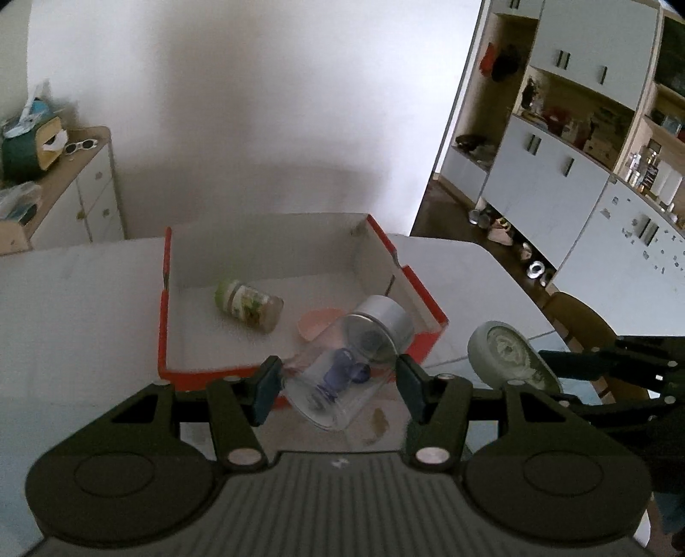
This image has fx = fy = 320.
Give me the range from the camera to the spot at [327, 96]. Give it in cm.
Seen from the camera, the spot at [327, 96] lies at a depth of 95.1 centimeters.

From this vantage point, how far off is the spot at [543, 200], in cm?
The range from the camera to the spot at [543, 200] is 182.9 centimeters.

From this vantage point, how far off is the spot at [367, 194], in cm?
The spot at [367, 194] appears at a camera distance of 127.6 centimeters.

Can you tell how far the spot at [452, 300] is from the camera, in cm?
The depth of the spot at [452, 300] is 50.0 centimeters.

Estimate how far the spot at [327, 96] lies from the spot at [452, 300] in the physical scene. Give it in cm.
The distance from the spot at [452, 300] to the spot at [327, 96] is 83.1 centimeters.

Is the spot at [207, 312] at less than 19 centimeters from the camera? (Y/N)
N

